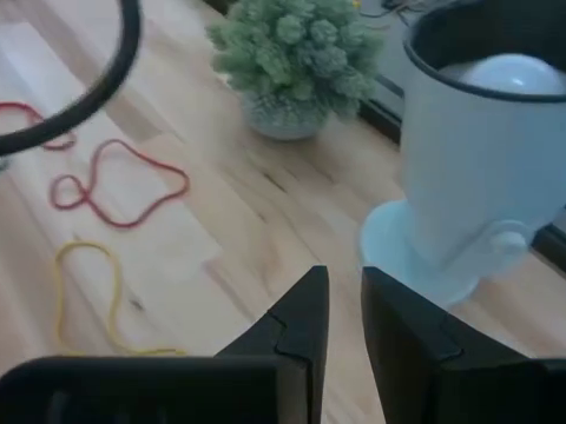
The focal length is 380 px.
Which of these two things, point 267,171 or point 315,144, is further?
point 315,144

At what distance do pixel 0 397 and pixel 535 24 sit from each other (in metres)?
0.266

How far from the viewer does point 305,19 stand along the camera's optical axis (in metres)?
0.296

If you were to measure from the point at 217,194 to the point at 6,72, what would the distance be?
27.8 centimetres

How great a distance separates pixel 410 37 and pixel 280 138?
0.684ft

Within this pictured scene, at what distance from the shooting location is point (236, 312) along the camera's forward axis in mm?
274

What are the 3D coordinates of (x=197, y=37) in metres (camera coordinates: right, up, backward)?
(-0.111, 0.229, -0.509)

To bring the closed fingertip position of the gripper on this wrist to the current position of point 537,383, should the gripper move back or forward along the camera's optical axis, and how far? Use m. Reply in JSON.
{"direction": "back", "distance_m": 0.073}

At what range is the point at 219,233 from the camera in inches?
12.41

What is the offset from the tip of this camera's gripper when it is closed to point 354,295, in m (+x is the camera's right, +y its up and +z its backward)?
(0.037, -0.045, -0.183)

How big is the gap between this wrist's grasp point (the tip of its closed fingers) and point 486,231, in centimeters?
13.4

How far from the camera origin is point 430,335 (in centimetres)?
6.5

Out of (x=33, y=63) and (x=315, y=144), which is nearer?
(x=315, y=144)

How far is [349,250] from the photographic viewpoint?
31.7 cm

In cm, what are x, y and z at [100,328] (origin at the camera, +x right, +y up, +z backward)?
(-11.9, -7.7, -25.9)

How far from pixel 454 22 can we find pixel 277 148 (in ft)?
0.688

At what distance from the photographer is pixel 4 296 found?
0.877ft

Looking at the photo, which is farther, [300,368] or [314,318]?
[314,318]

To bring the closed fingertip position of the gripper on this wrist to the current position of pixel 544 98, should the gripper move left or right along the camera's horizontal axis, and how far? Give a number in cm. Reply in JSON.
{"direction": "right", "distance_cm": 8.8}

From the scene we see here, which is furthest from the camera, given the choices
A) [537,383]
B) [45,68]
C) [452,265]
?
[45,68]

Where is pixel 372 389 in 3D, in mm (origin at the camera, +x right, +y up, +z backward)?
(59, -117, -248)

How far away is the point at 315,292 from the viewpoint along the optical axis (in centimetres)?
8.5

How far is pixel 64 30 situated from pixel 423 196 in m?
0.485

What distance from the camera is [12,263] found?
0.283 m

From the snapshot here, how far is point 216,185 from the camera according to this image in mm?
349

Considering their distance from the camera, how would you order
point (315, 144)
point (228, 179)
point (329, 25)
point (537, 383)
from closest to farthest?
1. point (537, 383)
2. point (329, 25)
3. point (228, 179)
4. point (315, 144)

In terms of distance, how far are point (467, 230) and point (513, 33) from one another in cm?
11.6
